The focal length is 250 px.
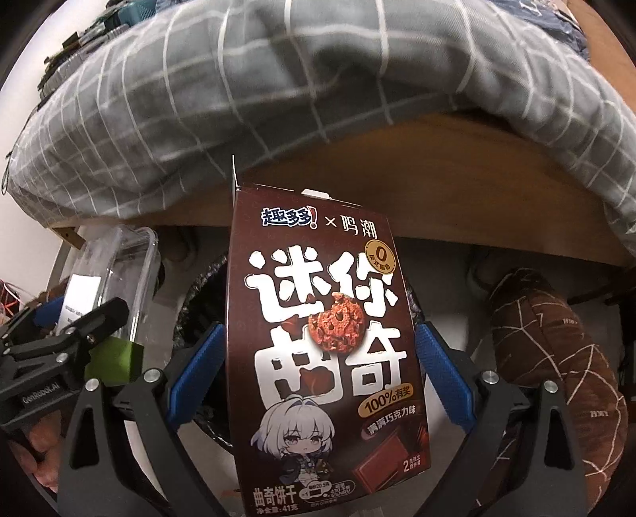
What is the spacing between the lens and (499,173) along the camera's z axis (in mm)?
164

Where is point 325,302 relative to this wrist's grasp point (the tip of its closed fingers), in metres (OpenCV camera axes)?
(0.000, -0.018, -0.023)

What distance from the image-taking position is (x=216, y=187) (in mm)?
206

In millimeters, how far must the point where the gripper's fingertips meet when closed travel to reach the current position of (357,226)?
58

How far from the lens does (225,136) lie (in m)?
0.143

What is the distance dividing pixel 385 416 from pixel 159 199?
0.261 meters

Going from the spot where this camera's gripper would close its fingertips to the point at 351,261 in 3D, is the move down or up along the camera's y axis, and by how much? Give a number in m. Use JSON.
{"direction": "up", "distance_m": 0.035}

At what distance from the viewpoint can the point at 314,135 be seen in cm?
16.0

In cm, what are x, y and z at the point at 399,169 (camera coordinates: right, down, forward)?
(6.2, -7.4, 18.6)

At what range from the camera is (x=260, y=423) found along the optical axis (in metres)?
0.074

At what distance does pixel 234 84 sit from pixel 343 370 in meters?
0.163

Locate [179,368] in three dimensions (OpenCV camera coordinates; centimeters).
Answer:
(-5.1, 3.9, 7.0)

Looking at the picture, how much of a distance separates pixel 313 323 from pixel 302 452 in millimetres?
55

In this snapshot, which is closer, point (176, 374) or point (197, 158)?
point (176, 374)

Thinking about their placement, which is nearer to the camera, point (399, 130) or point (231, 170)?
point (399, 130)

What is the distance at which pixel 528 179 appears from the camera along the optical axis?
6.21 inches

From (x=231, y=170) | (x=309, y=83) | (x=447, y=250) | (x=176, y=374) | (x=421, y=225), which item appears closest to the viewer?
(x=176, y=374)

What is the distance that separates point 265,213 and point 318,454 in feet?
0.362

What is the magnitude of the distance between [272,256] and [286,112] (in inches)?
3.56

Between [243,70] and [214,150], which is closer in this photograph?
[243,70]

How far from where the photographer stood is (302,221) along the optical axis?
0.399ft

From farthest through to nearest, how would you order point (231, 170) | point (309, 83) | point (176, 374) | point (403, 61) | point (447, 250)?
point (447, 250) → point (231, 170) → point (309, 83) → point (403, 61) → point (176, 374)

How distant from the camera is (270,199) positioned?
12.0 cm

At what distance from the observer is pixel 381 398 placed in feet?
0.311

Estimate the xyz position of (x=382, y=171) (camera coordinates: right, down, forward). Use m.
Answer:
(0.049, -0.073, 0.192)

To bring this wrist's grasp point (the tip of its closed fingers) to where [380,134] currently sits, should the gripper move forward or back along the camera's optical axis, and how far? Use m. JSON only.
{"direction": "forward", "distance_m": 0.029}

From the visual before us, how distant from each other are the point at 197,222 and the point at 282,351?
0.247 m
